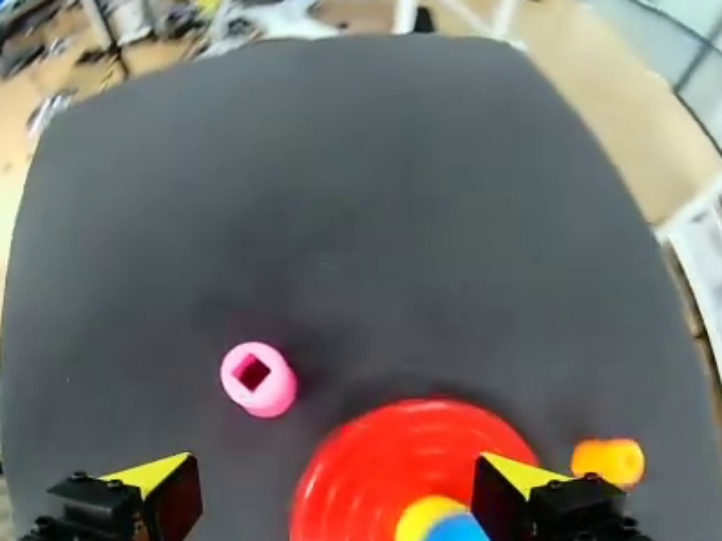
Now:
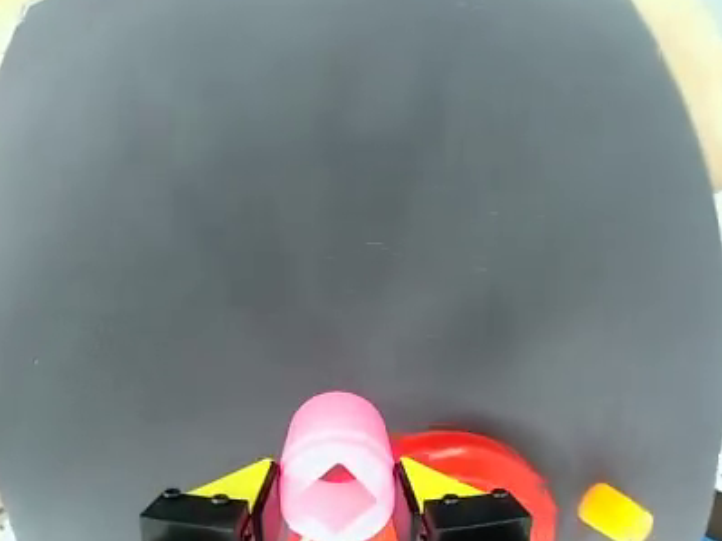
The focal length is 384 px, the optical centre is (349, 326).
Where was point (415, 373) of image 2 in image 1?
[388, 357]
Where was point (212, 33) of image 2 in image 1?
[210, 137]
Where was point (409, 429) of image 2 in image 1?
[390, 401]
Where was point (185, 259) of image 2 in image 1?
[202, 293]
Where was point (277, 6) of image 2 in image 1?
[254, 115]
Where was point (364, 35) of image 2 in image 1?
[318, 128]
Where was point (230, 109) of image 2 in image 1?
[229, 189]
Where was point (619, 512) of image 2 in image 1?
[609, 458]
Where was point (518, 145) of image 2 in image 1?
[442, 185]
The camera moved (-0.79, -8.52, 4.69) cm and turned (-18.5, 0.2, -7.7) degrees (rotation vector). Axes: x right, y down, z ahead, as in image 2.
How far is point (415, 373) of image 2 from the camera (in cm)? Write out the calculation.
Match in image 1: (388, 357)
Lens distortion: small
Without the rotation = (388, 357) rotated by (18.5, -0.2, 7.7) degrees = (391, 237)
Parallax in y = 237 - 373 = -136 px
Pixels from centre = 237 - 326 = -89 px
Depth = (focal length * move down - pixels from centre * move ahead) / parallax = (384 * (-8.52) - (-89) * 4.69) / (-136) = (-3271.68 - (-417.41)) / (-136) = -2854.27 / (-136) = 21.0 cm
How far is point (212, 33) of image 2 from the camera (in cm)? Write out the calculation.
Match in image 1: (210, 137)
Lens distortion: too large to triangulate
Estimated depth: about 19.4 cm
